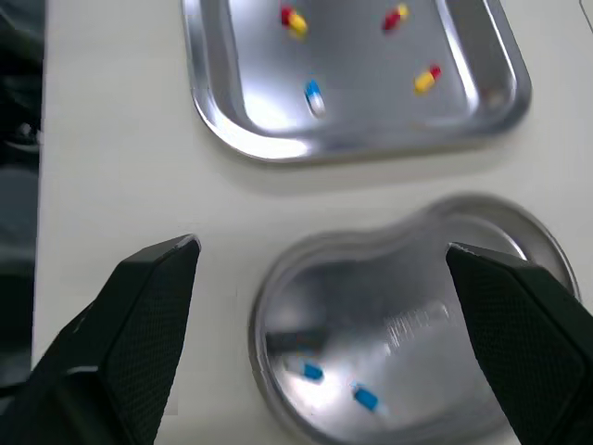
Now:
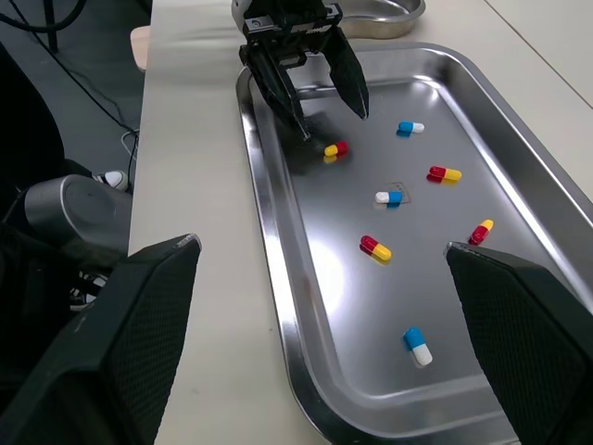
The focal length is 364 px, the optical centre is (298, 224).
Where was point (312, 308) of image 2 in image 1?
[228, 64]
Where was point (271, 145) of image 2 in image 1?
out of view
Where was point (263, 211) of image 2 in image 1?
out of view
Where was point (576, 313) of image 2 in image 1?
on the gripper
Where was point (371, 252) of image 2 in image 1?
[290, 24]
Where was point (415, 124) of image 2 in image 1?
out of view
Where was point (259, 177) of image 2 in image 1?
out of view
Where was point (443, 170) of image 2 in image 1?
out of view
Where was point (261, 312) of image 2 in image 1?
[181, 66]
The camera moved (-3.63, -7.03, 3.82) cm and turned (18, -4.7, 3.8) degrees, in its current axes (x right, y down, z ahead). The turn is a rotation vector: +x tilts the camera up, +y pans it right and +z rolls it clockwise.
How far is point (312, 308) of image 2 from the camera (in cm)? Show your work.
In image 1: (228, 64)
Lens distortion: small
Corrected for the turn = (228, 64) rotated by (-18, 4.7, -3.8) degrees = (257, 192)
Parallax in y = 192 - 308 = -116 px
Pixels from centre = 192 - 224 = -32 px
Depth = (focal length × move down - pixels from centre × move ahead) / parallax = (364 × (-7.03) - (-32) × 3.82) / (-116) = (-2558.92 - (-122.24)) / (-116) = -2436.68 / (-116) = 21.0 cm
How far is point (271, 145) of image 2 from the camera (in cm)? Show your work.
In image 1: out of view, so can't triangulate
Depth ≈ 28.2 cm
